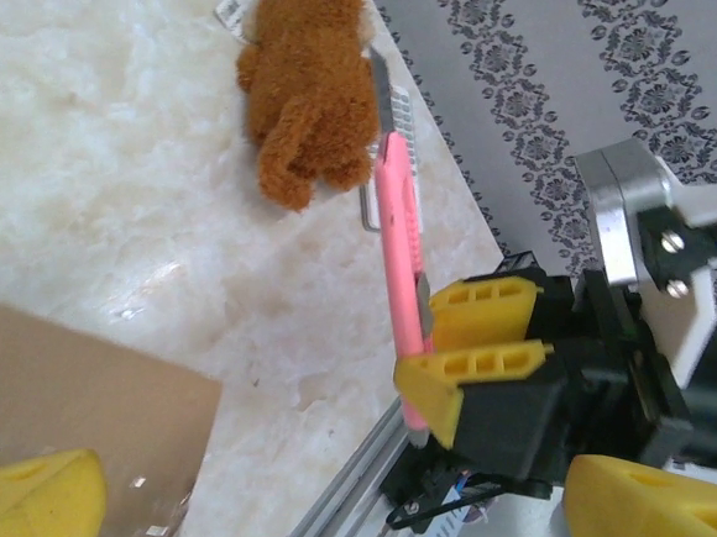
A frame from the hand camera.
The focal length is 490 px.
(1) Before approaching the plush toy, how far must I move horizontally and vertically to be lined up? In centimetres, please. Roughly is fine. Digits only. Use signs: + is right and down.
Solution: (-2, -6)
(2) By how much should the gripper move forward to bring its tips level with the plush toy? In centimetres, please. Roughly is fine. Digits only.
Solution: 34
